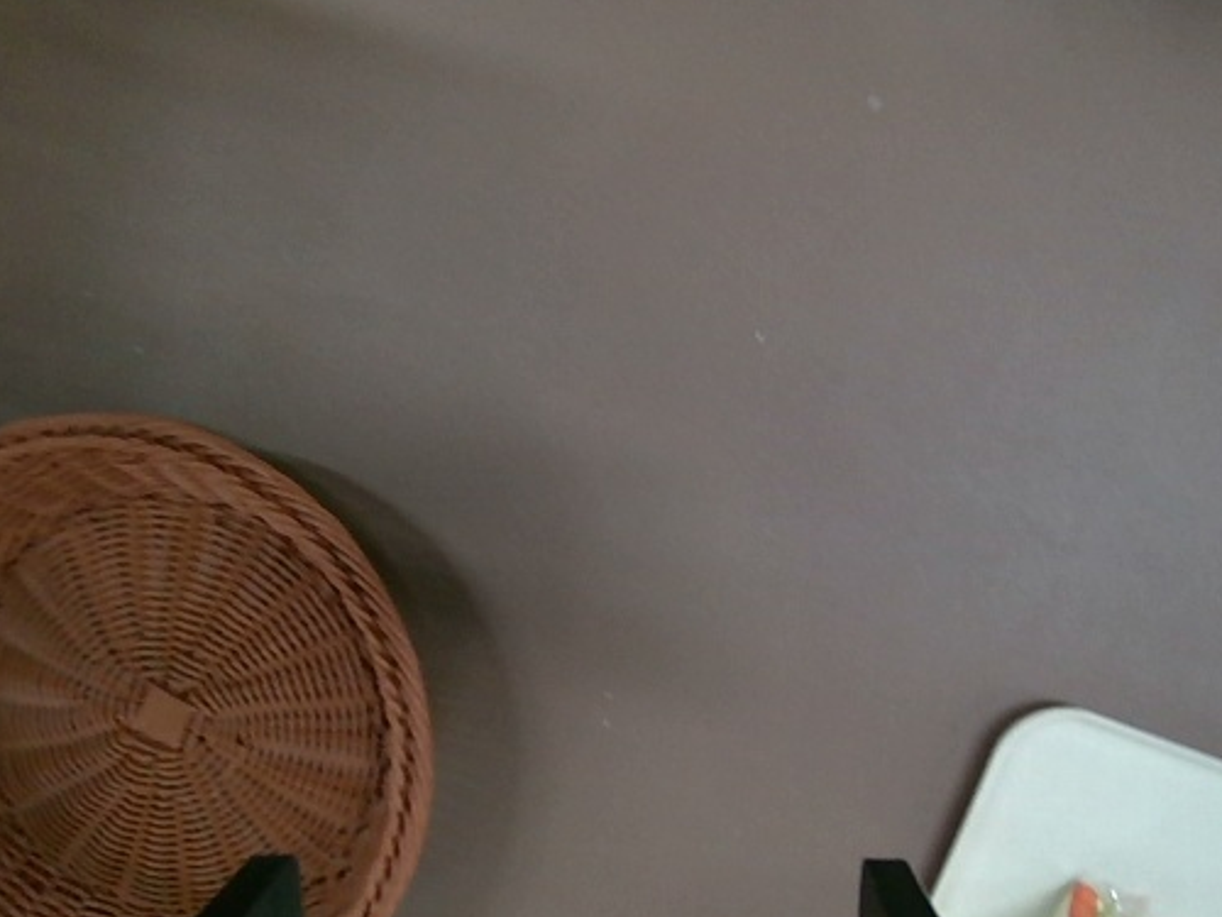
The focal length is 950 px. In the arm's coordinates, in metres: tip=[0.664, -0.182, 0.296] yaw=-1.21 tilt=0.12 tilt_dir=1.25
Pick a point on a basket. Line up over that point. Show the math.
Basket: at (145, 668)
Going straight down, the gripper lands at: (686, 618)
Error right in the image ≈ -0.263 m
Error up in the image ≈ -0.023 m
Image right, in the arm's axes = (cos(yaw), sin(yaw)) = (cos(-1.21), sin(-1.21)) = (0.353, -0.936)
Image up, in the arm's axes = (-sin(yaw), cos(yaw)) = (0.936, 0.353)
Move = error right × image right + error up × image up = -0.263 × (0.353, -0.936) + (-0.023) × (0.936, 0.353) = (-0.114, 0.238) m
Goal = tip + move = (0.664, -0.182) + (-0.114, 0.238) = (0.550, 0.056) m
Distance to move = √((-0.114)² + 0.238²) = 0.264 m
Lined up before moving (within 0.02 m)? 0.264 ≥ 0.02, so no
